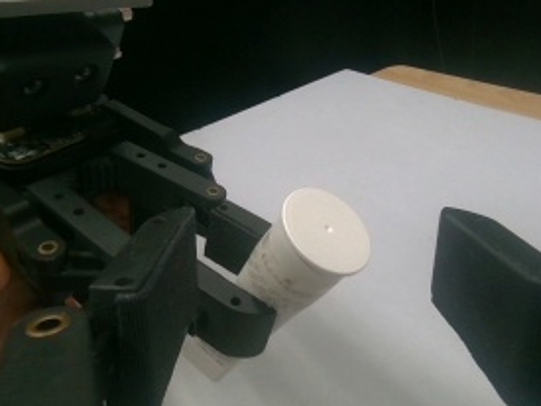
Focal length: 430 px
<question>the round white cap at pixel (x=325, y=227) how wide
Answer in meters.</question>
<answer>0.026</answer>
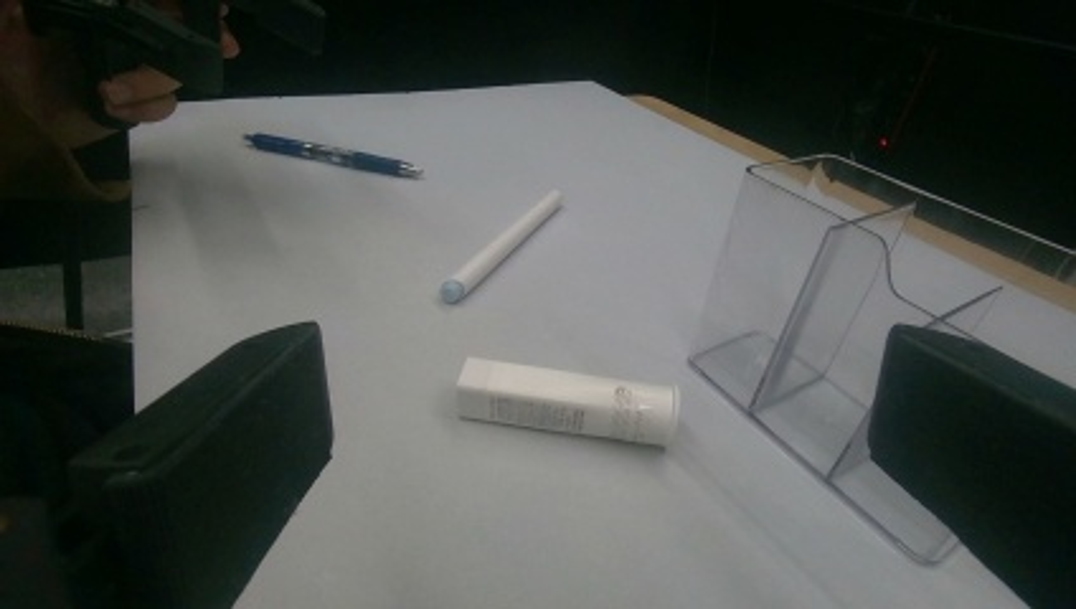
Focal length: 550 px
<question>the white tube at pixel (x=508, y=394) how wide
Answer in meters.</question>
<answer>0.024</answer>
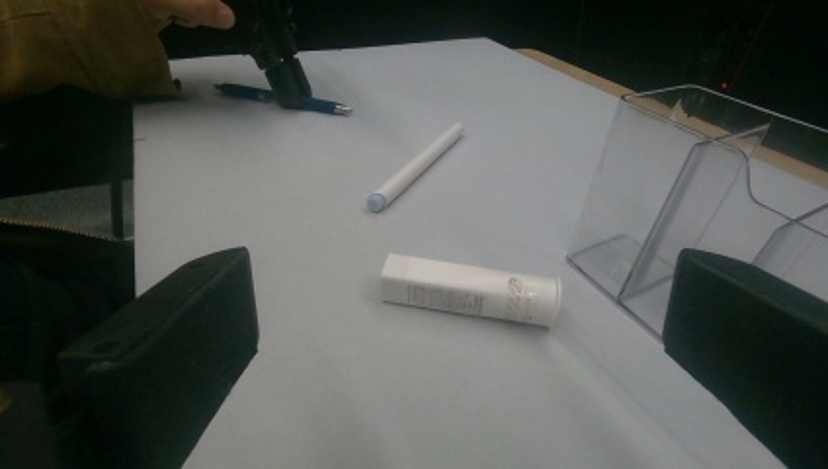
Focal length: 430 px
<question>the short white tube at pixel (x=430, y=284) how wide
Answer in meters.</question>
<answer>0.023</answer>
